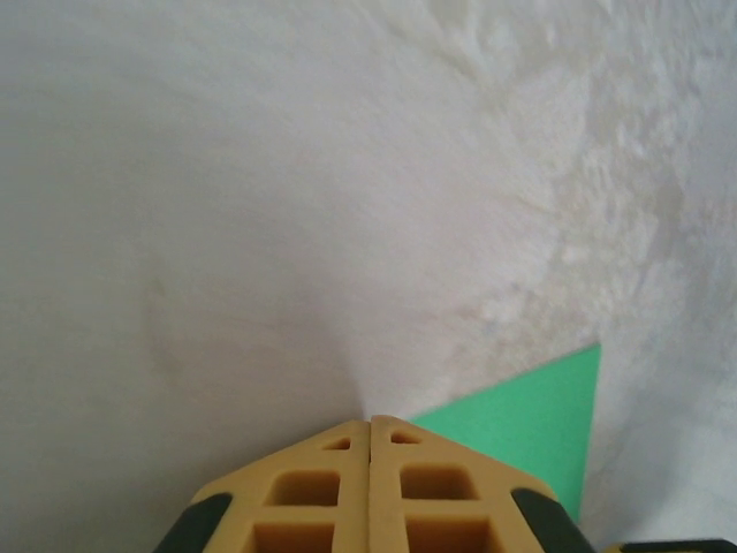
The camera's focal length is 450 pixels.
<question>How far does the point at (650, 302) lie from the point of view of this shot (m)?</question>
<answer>The point at (650, 302) has a depth from the camera of 0.164 m.</answer>
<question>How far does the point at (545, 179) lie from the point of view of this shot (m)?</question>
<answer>The point at (545, 179) has a depth from the camera of 0.115 m.</answer>
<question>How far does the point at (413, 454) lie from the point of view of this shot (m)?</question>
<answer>The point at (413, 454) has a depth from the camera of 0.074 m.</answer>
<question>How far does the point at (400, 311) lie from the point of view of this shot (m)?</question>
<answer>The point at (400, 311) has a depth from the camera of 0.095 m.</answer>
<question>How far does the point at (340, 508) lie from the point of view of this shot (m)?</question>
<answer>The point at (340, 508) has a depth from the camera of 0.060 m.</answer>
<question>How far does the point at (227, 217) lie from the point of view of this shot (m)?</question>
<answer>The point at (227, 217) has a depth from the camera of 0.071 m.</answer>
